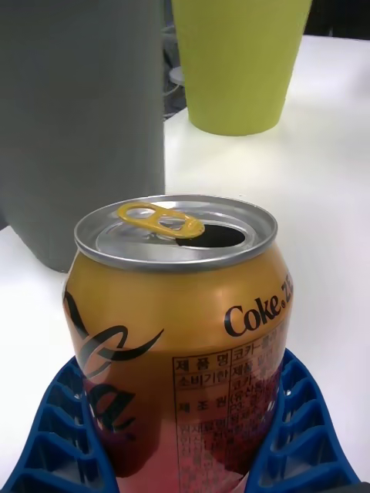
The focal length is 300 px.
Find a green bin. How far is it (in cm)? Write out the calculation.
Location: (235, 66)
Endpoints: (181, 68), (293, 68)
Apparent size = 293 - 181 = 112 px
Physical size ≈ 16.4 cm
Distance from the camera = focal length × physical size / apparent size = 300 × 16.4 / 112 = 43.9 cm
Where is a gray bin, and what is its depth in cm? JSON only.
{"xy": [81, 124], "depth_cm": 19.4}
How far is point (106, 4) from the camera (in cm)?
16.0
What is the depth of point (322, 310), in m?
0.269
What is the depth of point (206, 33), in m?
0.379
